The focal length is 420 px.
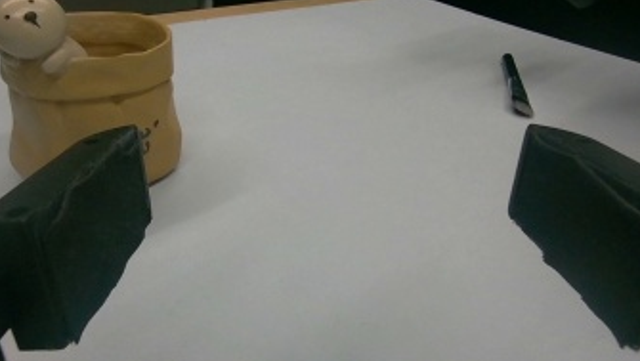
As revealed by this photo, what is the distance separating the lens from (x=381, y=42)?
0.480 meters

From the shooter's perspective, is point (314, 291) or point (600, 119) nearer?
point (314, 291)

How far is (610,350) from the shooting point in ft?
0.601

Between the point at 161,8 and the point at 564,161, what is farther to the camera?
the point at 161,8

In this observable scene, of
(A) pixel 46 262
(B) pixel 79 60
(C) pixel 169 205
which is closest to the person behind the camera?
(A) pixel 46 262

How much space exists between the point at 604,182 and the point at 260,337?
0.435ft

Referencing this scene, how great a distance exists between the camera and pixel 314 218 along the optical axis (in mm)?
224

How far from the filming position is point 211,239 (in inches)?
7.92

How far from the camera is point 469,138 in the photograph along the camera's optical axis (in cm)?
32.0

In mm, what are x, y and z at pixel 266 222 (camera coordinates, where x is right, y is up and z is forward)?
(-28, -22, 216)

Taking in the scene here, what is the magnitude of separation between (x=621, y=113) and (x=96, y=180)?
46.3 cm

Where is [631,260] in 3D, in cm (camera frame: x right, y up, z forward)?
(4.8, -1.2, 6.7)

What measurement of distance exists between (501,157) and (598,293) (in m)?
0.246

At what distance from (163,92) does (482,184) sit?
201 mm

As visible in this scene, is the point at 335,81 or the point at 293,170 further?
the point at 335,81

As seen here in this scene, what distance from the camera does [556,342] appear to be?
0.182 m

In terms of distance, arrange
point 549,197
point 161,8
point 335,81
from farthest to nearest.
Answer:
point 161,8
point 335,81
point 549,197

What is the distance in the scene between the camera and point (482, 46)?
1.680 feet

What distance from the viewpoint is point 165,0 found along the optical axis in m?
1.743

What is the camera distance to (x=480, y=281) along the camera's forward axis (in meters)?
0.204

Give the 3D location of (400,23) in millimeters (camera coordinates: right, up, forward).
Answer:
(108, 212, 554)

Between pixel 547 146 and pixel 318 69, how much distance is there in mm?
327

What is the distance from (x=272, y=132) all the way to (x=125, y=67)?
124 mm
